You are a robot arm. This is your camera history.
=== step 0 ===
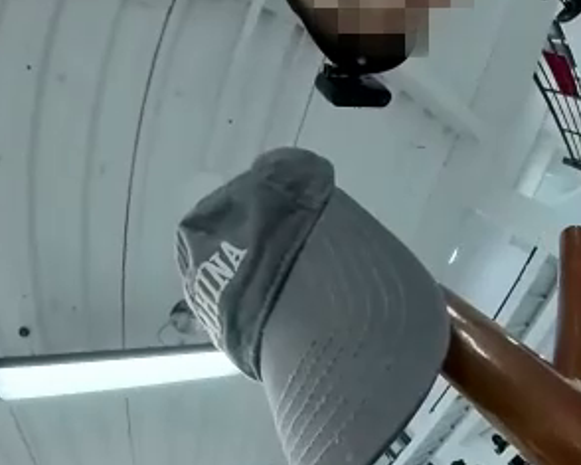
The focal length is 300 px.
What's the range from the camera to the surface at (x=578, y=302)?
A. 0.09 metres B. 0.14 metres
A. 0.09 metres
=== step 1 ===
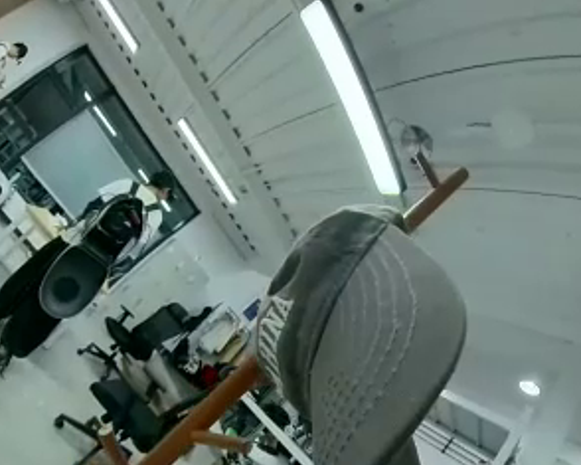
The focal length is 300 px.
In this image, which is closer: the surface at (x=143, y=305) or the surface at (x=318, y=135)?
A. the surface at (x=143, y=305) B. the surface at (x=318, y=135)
B. the surface at (x=318, y=135)
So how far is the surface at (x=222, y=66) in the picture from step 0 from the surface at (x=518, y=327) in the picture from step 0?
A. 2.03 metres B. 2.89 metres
A. 2.03 metres
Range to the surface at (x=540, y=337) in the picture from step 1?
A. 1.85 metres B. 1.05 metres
A. 1.85 metres
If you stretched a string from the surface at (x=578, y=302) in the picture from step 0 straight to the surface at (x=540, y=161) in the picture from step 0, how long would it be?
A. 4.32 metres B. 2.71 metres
A. 4.32 metres
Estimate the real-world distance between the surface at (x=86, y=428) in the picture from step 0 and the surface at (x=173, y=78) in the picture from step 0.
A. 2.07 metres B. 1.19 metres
A. 2.07 metres
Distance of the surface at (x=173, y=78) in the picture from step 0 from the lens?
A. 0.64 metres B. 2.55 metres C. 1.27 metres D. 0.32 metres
C. 1.27 metres
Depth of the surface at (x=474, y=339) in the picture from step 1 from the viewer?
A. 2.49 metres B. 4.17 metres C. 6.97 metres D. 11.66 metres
A. 2.49 metres
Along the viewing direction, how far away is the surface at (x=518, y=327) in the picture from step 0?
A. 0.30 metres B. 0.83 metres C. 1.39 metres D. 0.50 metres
C. 1.39 metres
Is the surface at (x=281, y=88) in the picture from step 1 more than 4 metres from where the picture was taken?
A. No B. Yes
A. No
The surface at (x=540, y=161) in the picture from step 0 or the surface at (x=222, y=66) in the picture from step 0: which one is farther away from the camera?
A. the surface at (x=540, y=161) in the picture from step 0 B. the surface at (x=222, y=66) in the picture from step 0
A. the surface at (x=540, y=161) in the picture from step 0
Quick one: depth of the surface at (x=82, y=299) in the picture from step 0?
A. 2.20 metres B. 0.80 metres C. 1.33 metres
C. 1.33 metres
